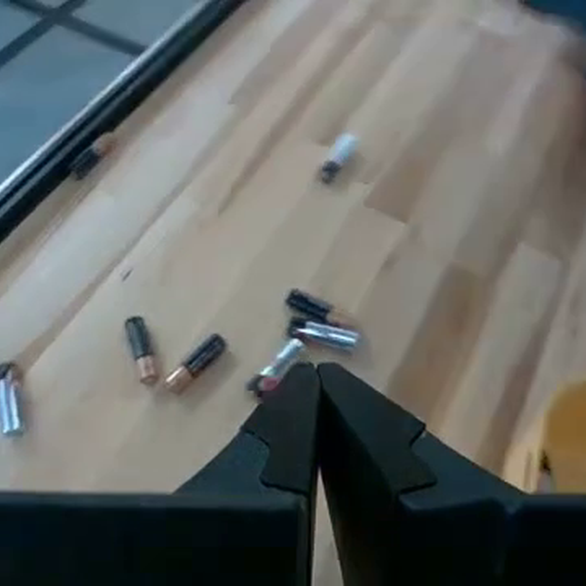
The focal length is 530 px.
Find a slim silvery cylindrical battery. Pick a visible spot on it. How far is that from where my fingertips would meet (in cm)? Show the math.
Where the fingertips would meet: pixel (322, 389), depth ≈ 11.0 cm
Slim silvery cylindrical battery: pixel (7, 373), depth ≈ 35.8 cm
Forward = object depth − fingertip depth = 35.8 − 11.0 = 24.8 cm
Right of the fingertips ≈ -19.2 cm
Down from the fingertips ≈ 3.3 cm
Distance = √(forward² + right² + down²) = √(24.8² + (-19.2)² + 3.3²) = 31.5 cm
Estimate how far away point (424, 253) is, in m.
0.421
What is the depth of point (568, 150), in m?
0.478
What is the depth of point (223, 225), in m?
0.433
